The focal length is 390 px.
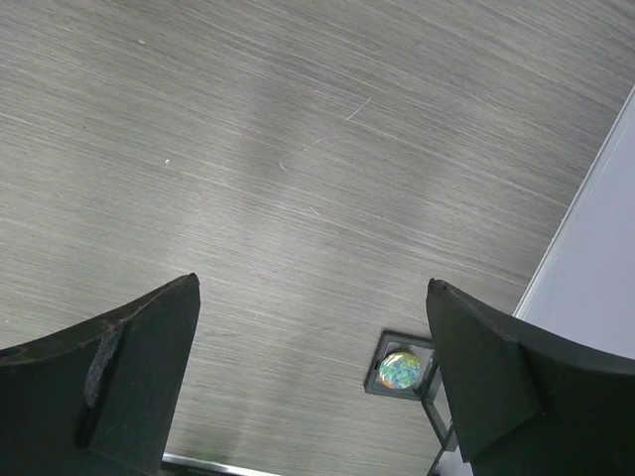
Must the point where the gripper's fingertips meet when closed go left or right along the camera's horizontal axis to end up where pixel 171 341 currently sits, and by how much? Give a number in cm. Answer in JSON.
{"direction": "left", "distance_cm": 4.3}

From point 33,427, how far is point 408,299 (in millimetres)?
353

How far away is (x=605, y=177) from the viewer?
0.377m

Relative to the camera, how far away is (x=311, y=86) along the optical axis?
0.320 m

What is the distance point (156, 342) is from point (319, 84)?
0.267m

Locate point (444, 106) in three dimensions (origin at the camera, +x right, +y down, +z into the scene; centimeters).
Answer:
(11.1, -11.5, 34.0)

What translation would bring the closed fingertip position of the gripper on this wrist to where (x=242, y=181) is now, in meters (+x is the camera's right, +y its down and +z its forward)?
(-0.063, -0.066, 0.184)

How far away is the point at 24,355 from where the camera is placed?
0.070 m

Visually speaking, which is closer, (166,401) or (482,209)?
(166,401)

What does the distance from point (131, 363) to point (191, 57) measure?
0.275m

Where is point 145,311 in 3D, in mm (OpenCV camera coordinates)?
(-47, 20, 104)

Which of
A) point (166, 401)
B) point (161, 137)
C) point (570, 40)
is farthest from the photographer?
point (570, 40)

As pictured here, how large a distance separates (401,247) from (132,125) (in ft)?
0.841

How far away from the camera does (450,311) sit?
121mm

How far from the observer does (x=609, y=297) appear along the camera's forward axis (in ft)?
1.161

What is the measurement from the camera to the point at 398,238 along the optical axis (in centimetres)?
36.8

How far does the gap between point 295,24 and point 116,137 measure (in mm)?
169

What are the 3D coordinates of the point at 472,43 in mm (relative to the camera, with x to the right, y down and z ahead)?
(131, -166, 328)

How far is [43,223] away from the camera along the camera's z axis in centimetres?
32.1

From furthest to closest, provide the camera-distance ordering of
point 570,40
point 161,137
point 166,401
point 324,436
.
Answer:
point 324,436
point 570,40
point 161,137
point 166,401

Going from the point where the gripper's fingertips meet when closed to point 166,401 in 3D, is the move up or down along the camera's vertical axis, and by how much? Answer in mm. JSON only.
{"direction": "down", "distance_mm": 32}

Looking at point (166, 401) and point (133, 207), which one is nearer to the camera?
point (166, 401)

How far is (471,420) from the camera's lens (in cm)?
10.5

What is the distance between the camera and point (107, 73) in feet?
0.975

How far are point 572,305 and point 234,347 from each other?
0.338m

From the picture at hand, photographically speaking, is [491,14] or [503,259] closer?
[491,14]

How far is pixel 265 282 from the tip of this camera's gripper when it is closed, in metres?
0.219
